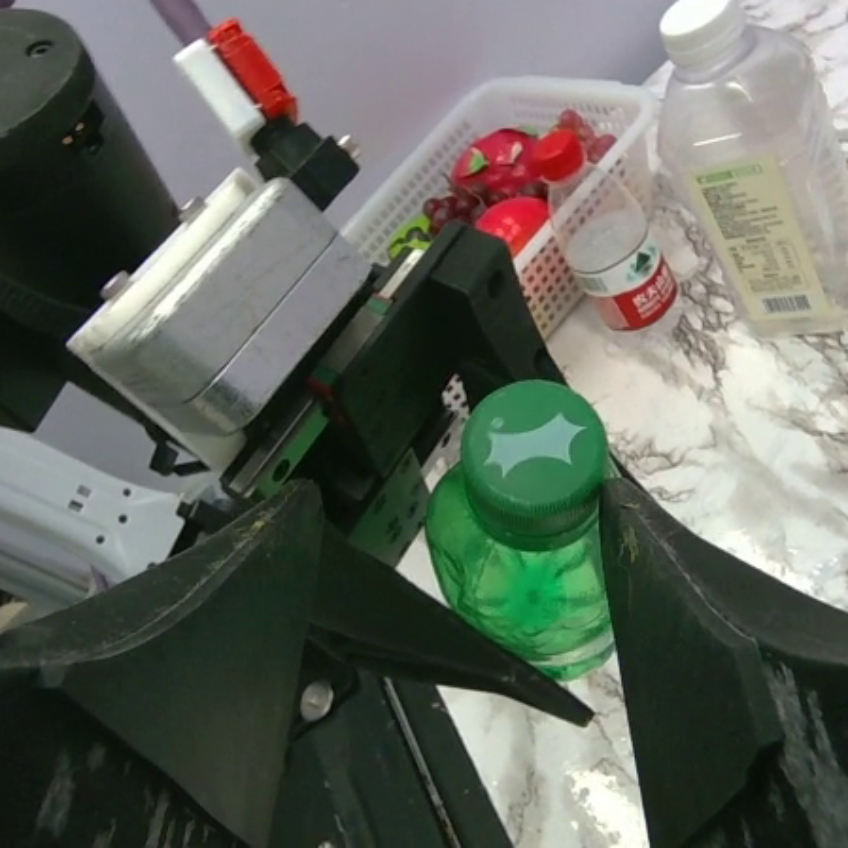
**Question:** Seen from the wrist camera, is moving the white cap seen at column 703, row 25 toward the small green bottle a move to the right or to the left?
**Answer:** left

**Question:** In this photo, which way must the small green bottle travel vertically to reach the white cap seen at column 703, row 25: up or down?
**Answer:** up

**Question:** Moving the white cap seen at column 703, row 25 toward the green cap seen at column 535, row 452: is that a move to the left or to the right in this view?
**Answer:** left

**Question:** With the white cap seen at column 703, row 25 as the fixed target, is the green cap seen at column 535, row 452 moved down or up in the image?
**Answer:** up

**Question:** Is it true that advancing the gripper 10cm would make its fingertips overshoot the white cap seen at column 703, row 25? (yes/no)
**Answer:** no

